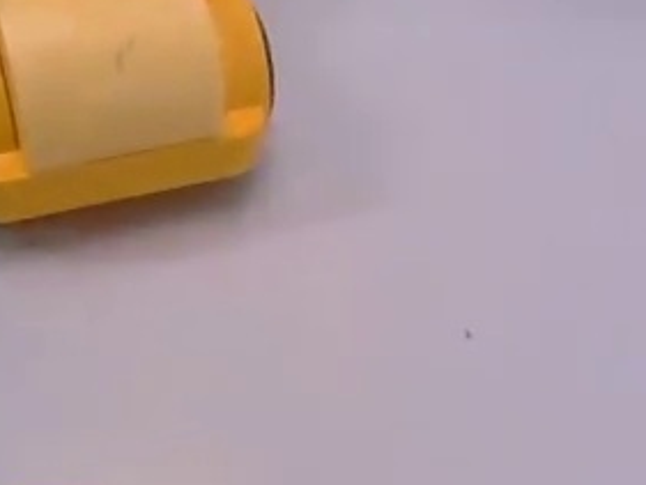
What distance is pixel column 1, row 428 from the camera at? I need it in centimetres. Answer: 12.7 cm
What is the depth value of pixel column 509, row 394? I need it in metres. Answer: 0.148 m
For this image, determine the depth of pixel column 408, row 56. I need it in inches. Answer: 8.1 in
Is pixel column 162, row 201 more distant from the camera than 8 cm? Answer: yes
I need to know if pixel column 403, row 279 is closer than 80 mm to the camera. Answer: no
